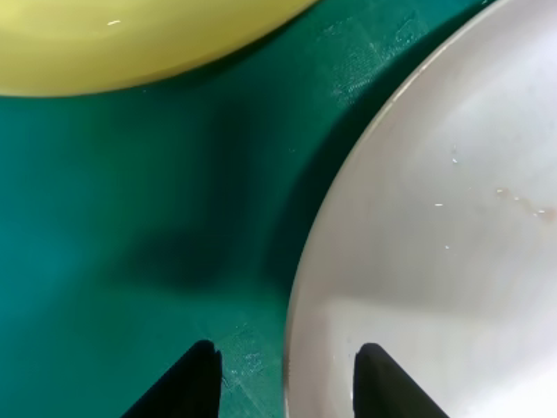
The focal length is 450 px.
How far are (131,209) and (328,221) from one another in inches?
1.94

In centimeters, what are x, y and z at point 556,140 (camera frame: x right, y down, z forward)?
(6.6, -1.6, 10.4)

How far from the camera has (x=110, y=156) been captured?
111mm

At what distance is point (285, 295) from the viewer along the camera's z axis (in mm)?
117

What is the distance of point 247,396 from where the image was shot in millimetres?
123

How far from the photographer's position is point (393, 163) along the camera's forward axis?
105mm

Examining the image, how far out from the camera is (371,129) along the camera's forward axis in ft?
0.340

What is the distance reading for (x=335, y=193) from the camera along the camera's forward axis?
0.351 ft

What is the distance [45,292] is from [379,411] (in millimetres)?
90

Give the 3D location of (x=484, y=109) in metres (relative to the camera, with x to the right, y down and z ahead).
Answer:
(0.048, -0.023, 0.103)

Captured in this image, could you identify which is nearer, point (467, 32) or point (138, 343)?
point (467, 32)

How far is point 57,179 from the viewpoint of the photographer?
0.370 feet

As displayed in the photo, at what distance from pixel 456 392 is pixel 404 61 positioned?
0.085 m

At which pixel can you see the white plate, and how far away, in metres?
(509, 232), 0.108 metres

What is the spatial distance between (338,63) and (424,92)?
0.021 m

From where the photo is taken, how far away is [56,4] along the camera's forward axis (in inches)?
4.00
